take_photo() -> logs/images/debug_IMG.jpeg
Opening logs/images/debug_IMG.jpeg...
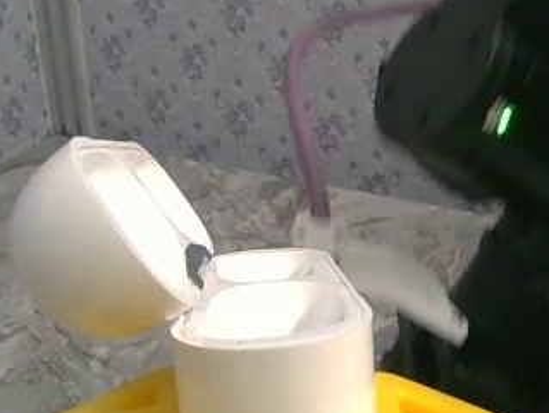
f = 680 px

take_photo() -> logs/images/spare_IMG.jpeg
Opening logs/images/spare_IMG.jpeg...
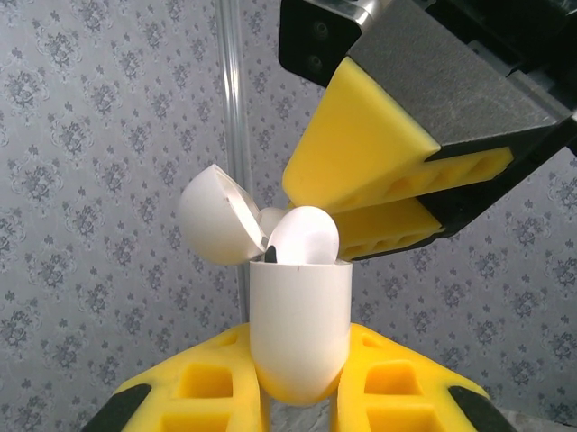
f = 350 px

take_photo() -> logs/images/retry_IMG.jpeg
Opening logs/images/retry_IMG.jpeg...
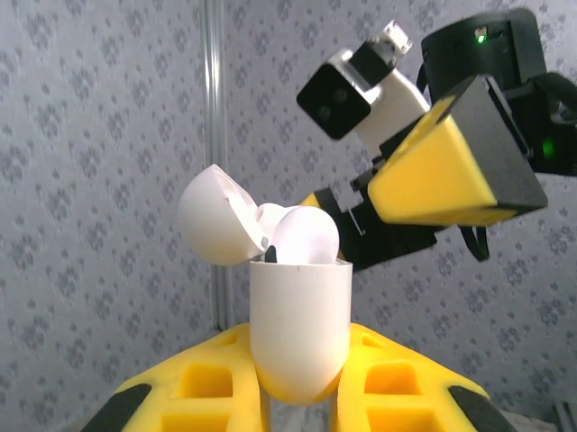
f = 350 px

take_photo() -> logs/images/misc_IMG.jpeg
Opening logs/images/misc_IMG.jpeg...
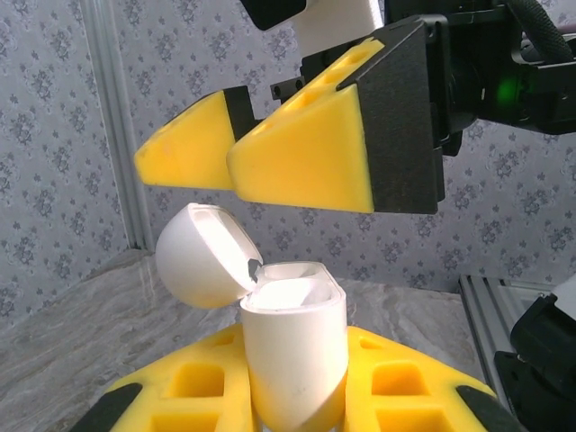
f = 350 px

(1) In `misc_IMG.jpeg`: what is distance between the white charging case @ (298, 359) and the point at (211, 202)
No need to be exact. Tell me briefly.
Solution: Approximately 69 cm.
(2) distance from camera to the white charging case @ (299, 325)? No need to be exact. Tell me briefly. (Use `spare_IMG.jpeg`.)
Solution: Depth: 7 cm.
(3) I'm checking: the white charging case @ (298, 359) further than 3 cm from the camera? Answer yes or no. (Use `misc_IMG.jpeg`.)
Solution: Yes
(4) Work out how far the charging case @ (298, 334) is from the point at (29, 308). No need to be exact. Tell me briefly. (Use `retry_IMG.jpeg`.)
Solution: The distance is about 64 cm.
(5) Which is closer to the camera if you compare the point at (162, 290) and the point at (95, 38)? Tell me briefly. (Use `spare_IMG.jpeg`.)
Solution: That's the point at (95, 38).
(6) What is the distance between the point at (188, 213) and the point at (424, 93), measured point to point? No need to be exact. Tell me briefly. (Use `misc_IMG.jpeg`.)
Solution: ~7 cm
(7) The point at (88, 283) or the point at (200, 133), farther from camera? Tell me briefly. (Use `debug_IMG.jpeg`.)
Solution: The point at (200, 133) is the more distant one.
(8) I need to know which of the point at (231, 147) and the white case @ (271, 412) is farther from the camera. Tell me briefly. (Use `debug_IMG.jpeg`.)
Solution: The point at (231, 147) is further away.
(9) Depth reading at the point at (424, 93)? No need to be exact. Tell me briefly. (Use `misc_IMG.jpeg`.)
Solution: Somewhere near 9 cm.
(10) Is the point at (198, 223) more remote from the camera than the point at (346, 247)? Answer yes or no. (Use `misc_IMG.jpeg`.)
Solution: No
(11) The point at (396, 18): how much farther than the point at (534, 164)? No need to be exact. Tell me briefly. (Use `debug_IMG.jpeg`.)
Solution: Roughly 42 cm farther from the camera.
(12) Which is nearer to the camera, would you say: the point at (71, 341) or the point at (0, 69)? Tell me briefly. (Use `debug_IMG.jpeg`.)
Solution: The point at (71, 341), by the look of it.
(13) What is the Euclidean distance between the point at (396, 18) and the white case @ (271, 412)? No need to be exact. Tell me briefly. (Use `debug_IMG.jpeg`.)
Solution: Around 62 cm.
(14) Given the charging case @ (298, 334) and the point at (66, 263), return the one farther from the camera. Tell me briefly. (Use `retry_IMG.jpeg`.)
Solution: The point at (66, 263) is the farther one.
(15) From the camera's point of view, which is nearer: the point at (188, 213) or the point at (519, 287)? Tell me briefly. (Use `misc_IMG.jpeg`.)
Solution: The point at (188, 213) is closer.
